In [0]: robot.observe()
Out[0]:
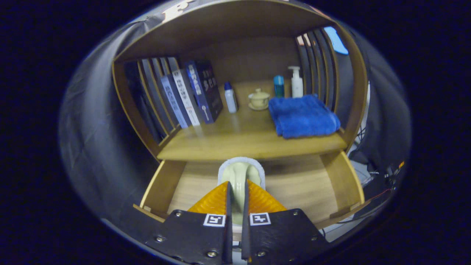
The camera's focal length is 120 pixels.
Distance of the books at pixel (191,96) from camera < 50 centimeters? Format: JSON {"answer": true}
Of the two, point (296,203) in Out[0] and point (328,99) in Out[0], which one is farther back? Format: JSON {"answer": "point (328,99) in Out[0]"}
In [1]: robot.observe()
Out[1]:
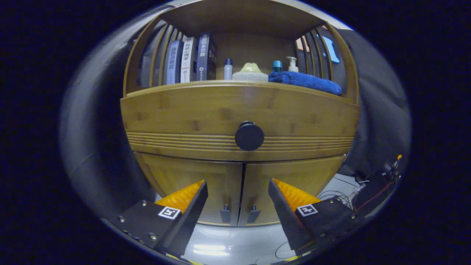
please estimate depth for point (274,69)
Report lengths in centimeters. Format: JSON {"answer_cm": 37}
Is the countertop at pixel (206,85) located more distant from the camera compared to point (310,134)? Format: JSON {"answer": false}
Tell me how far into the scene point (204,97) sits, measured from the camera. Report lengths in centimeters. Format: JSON {"answer_cm": 16}
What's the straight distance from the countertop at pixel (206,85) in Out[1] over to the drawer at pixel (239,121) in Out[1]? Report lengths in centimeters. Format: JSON {"answer_cm": 8}
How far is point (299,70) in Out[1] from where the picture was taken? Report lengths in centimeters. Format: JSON {"answer_cm": 40}
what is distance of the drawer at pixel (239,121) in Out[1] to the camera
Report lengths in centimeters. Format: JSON {"answer_cm": 17}
